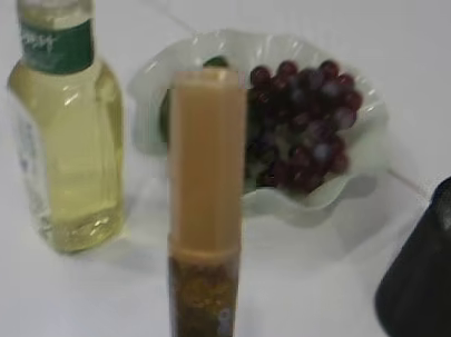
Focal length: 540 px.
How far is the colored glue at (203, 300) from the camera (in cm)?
10.5
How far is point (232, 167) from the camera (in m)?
0.097
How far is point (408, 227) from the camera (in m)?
0.457
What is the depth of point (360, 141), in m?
0.457
